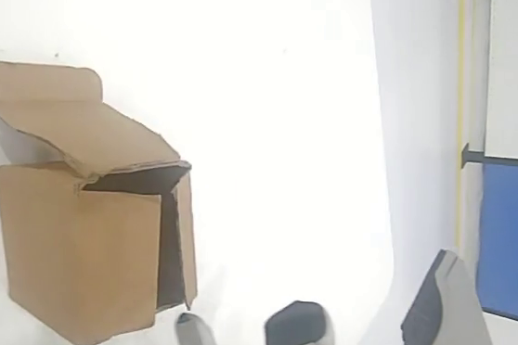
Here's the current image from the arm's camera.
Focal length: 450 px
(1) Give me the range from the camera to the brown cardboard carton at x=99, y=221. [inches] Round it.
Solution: 8
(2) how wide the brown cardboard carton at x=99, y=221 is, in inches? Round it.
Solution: 4
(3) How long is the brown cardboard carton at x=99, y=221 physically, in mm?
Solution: 158
